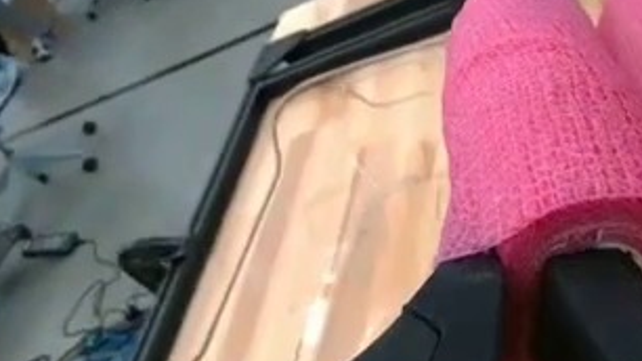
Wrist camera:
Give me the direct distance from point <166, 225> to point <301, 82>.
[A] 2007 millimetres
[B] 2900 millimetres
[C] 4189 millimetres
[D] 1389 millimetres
[A]

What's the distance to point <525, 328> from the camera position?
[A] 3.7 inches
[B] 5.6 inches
[A]

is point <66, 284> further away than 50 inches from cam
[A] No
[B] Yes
[B]

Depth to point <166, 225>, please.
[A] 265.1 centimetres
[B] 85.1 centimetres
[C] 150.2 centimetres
[A]

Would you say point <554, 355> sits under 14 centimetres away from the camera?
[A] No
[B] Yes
[B]

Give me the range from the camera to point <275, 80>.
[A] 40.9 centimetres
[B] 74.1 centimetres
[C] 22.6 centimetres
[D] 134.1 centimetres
[B]

